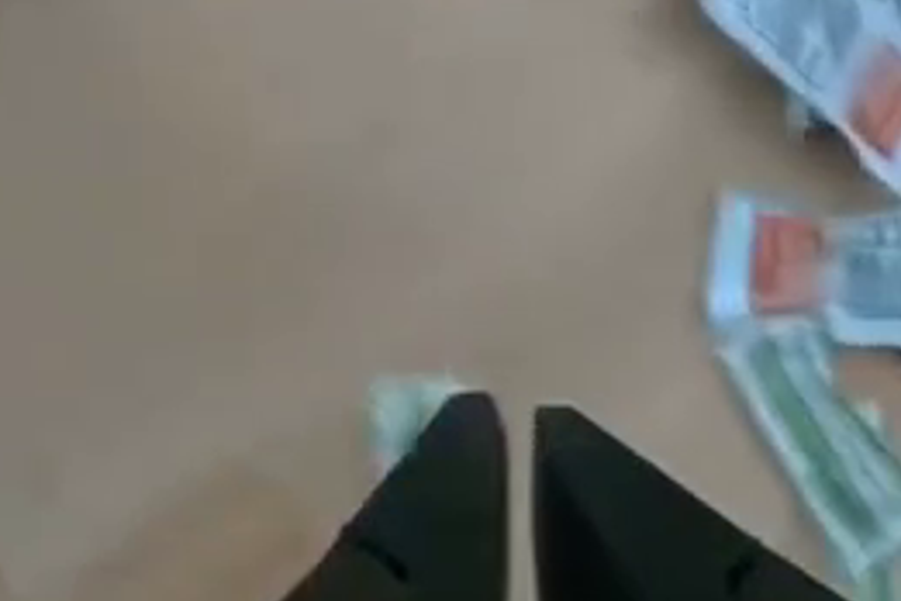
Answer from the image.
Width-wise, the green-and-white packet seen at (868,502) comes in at 2 cm.
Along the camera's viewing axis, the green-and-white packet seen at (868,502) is 25 cm out.
